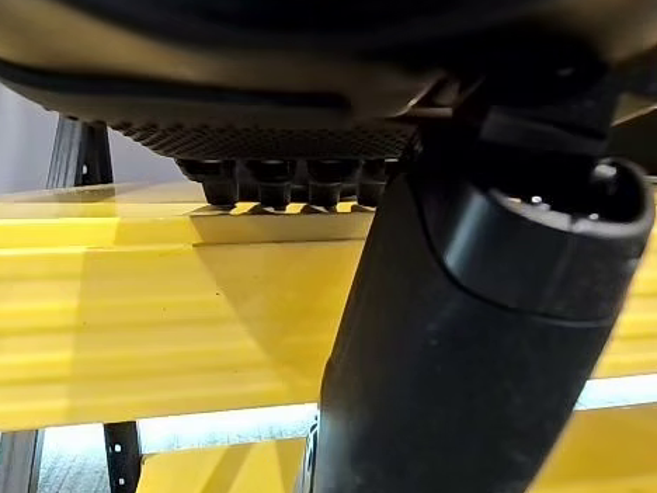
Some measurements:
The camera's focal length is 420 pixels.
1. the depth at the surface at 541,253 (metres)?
0.062 m
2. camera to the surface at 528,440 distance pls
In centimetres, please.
7.5 cm
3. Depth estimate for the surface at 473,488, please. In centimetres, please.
7.9 cm
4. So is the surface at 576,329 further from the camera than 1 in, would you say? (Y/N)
Y
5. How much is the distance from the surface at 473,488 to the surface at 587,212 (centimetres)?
5.2 cm
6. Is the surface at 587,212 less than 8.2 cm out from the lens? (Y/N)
Y
